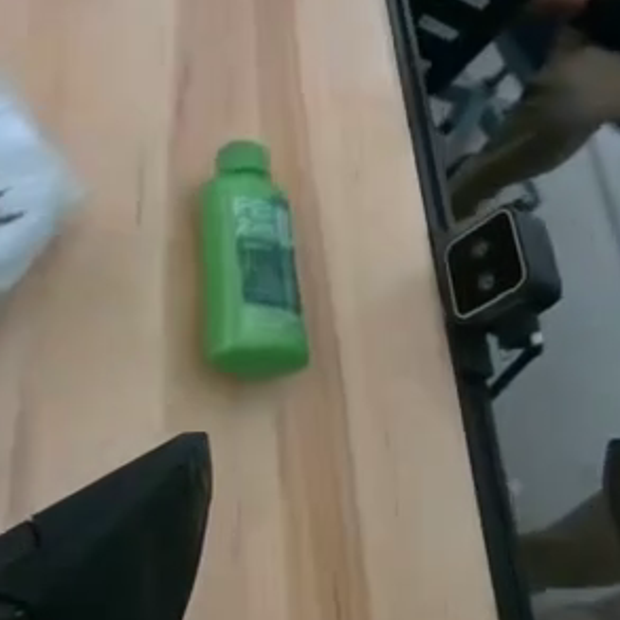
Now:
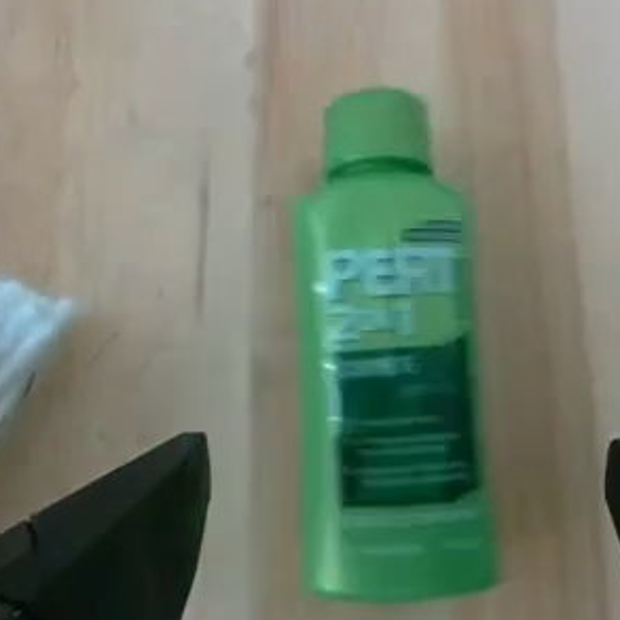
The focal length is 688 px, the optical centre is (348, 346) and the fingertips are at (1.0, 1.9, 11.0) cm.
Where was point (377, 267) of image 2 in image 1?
[258, 207]
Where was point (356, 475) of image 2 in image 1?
[250, 290]
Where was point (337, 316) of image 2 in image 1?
[242, 221]
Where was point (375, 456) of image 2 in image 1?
[259, 283]
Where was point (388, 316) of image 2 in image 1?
[264, 227]
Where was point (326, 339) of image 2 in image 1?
[235, 231]
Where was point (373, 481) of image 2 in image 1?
[259, 293]
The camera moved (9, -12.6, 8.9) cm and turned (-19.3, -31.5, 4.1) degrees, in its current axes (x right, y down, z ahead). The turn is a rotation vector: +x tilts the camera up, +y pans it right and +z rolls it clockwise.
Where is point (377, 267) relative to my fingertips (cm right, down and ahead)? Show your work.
Match in image 1: (258, 207)
Lens distortion: small
With the camera's turn undone = (258, 207) rotated by (19.3, 31.5, -4.1) degrees = (652, -102)
Disparity in y = -102 - 267 = -369 px
Pixels from centre = -102 - 346 = -448 px
Depth = (focal length * move down - pixels from centre * move ahead) / disparity = (688 * (-12.6) - (-448) * 8.9) / (-369) = (-8668.8 - (-3987.2)) / (-369) = -4681.6 / (-369) = 12.7 cm
Right of the camera = (x - centre x) * depth / focal length = (377 - 348) * 12.7 / 688 = 0.5 cm
Down from the camera = (y - centre y) * depth / focal length = (267 - 346) * 12.7 / 688 = -1.5 cm
Offset = (right, down, depth) - fingertips = (0.5, -1.5, 12.7) - (1.0, 1.9, 11.0) = (-0.5, -3.4, 1.7) cm
Is that point where the fingertips would close? no
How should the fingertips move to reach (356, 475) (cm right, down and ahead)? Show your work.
Match in image 1: (250, 290)
Lens distortion: small
With the camera's turn undone = (250, 290) rotated by (19.3, 31.5, -4.1) degrees = (645, 12)
Disparity in y = 12 - 475 = -463 px
Pixels from centre = 12 - 346 = -334 px
Depth = (focal length * move down - pixels from centre * move ahead) / disparity = (688 * (-12.6) - (-334) * 8.9) / (-463) = (-8668.8 - (-2972.6)) / (-463) = -5696.2 / (-463) = 12.3 cm
Right of the camera = (x - centre x) * depth / focal length = (356 - 348) * 12.3 / 688 = 0.1 cm
Down from the camera = (y - centre y) * depth / focal length = (475 - 346) * 12.3 / 688 = 2.3 cm
Offset = (right, down, depth) - fingertips = (0.1, 2.3, 12.3) - (1.0, 1.9, 11.0) = (-0.9, 0.4, 1.3) cm
Is that point where the fingertips would close? maybe
